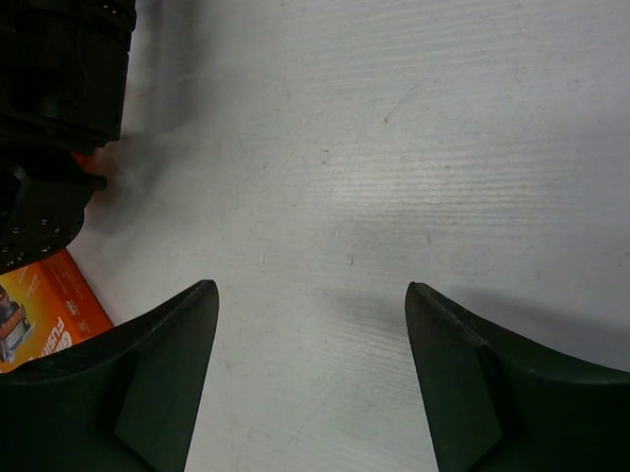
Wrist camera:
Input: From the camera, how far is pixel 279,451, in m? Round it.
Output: 0.22
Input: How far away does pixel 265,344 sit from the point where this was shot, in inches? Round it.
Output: 9
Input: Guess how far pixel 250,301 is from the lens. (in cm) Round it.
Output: 23
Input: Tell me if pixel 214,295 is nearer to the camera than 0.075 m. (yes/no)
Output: No
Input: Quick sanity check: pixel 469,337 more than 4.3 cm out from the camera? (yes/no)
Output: Yes
